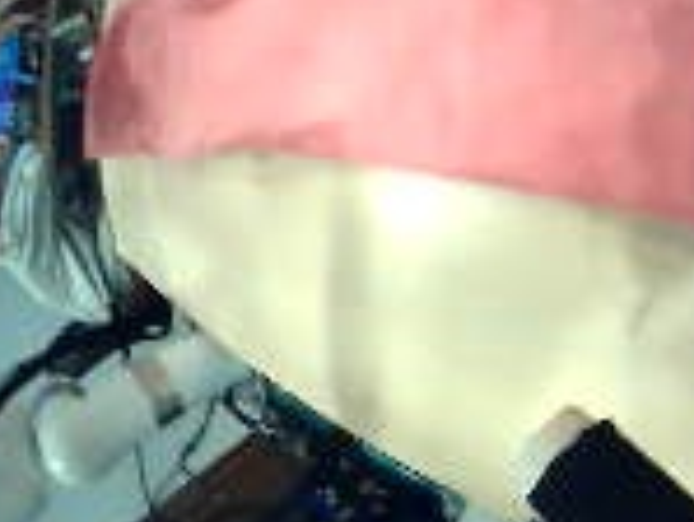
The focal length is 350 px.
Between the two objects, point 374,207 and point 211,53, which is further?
point 211,53

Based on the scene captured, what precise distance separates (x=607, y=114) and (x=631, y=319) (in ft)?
0.343

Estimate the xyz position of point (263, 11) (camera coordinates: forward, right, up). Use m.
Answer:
(0.234, -0.071, 0.180)

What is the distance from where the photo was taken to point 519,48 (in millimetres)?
137

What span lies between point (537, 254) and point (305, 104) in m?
0.173

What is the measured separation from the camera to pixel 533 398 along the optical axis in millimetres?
191

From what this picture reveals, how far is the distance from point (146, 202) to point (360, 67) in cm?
45.6

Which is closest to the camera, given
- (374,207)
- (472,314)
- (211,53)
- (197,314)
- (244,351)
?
(472,314)

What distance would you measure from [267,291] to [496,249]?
236 mm

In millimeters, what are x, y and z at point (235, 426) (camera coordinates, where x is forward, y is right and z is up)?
(1794, -638, -854)

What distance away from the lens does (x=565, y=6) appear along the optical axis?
0.382 ft

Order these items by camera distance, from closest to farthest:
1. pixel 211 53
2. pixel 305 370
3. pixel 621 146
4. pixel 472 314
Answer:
pixel 621 146 → pixel 472 314 → pixel 211 53 → pixel 305 370

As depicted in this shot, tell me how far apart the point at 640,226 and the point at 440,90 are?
0.122m

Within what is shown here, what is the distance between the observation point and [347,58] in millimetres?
198

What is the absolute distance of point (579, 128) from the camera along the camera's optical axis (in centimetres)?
12.6

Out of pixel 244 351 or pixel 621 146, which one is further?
pixel 244 351

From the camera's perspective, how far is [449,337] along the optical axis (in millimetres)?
223

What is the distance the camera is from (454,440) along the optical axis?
24.8 centimetres

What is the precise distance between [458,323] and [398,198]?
89mm

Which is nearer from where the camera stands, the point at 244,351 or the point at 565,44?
the point at 565,44

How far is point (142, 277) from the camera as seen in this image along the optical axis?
146.4cm

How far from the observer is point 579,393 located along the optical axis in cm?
16.8

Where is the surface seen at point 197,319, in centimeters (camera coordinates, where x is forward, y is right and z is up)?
(51.2, -22.0, -7.9)
